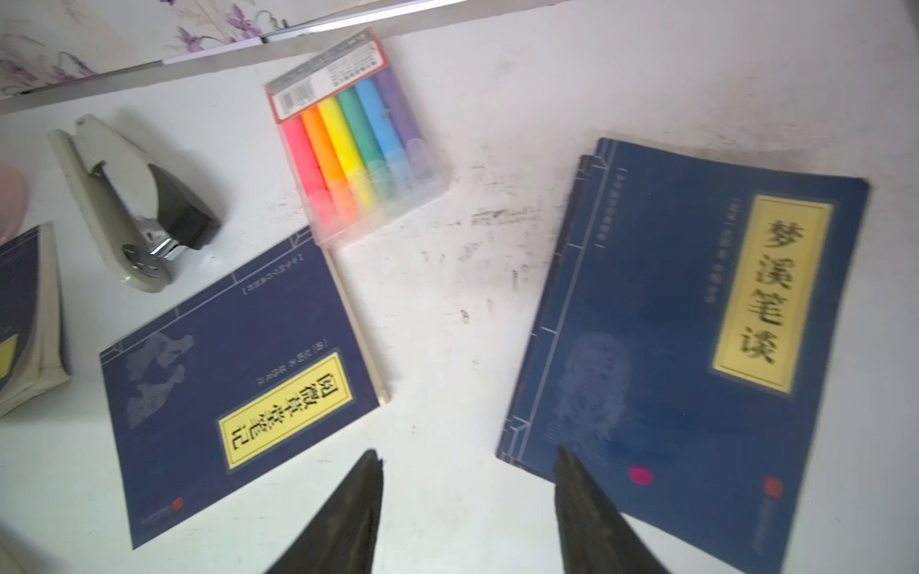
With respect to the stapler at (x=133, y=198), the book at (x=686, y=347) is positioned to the right in the frame.
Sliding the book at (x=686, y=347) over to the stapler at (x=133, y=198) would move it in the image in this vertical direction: up.
